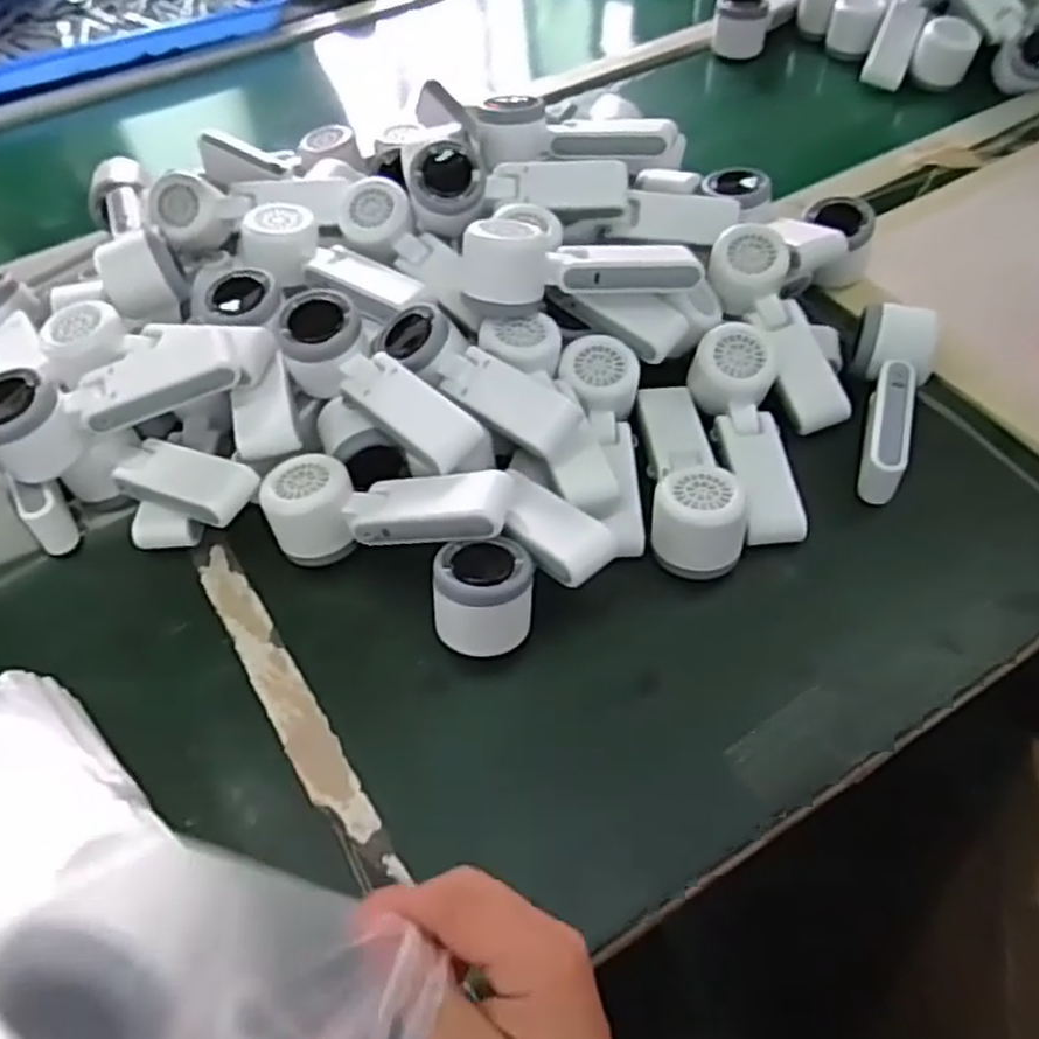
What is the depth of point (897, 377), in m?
0.596
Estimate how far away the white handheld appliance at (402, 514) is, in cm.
56.5
